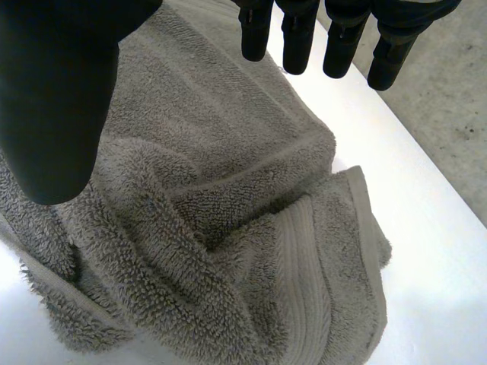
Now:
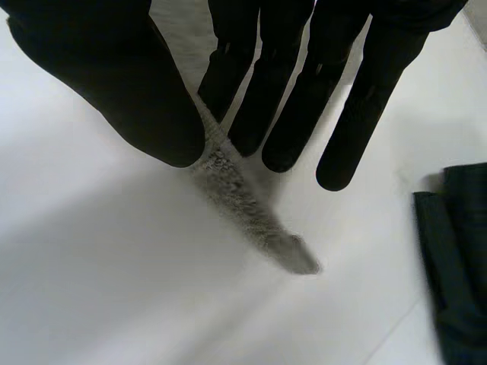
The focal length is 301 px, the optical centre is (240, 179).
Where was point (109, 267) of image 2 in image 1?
out of view
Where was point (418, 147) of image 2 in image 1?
[441, 350]
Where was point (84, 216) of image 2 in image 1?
out of view
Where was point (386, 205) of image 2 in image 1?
out of view
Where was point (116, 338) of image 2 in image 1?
out of view
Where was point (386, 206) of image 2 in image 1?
out of view
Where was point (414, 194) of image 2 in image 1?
out of view
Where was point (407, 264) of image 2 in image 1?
out of view
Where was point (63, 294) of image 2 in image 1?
out of view
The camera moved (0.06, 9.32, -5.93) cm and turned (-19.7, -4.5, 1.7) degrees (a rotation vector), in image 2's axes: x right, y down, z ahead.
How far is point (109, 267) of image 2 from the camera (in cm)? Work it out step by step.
In image 1: out of view, so can't triangulate
Depth ≈ 19.1 cm
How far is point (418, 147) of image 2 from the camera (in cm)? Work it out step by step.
In image 1: (441, 350)
Lens distortion: small
Without the rotation = (441, 350) rotated by (19.7, 4.5, -1.7) degrees = (453, 231)
Parallax in y = 231 - 147 = 84 px
Pixels from centre = 231 - 179 = 52 px
Depth = (focal length × move down - pixels from centre × move ahead) / parallax = (301 × 9.32 - 52 × (-5.93)) / 84 = (2805.32 - (-308.36)) / 84 = 3113.68 / 84 = 37.1 cm
